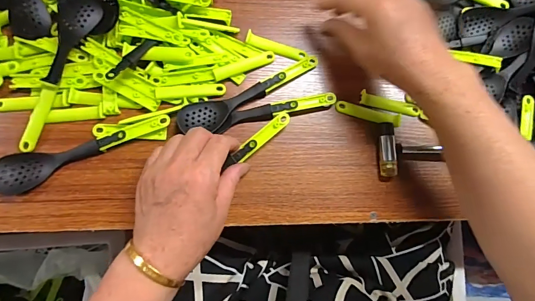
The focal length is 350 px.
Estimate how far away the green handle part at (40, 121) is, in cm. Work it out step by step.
Opposite edges: (51, 84), (25, 152)
Physical size ~ 7.8 cm
Size in the image = sqrt((51 - 25)**2 + (152 - 84)**2) = 73 px
Depth = focal length * physical size / size in the image = 350 * 7.8 / 73 = 37.4 cm
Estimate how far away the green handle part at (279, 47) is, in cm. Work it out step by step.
Opposite edges: (246, 36), (305, 58)
Physical size ~ 7.7 cm
Size in the image = sqrt((305 - 246)**2 + (58 - 36)**2) = 63 px
Depth = focal length * physical size / size in the image = 350 * 7.7 / 63 = 42.8 cm
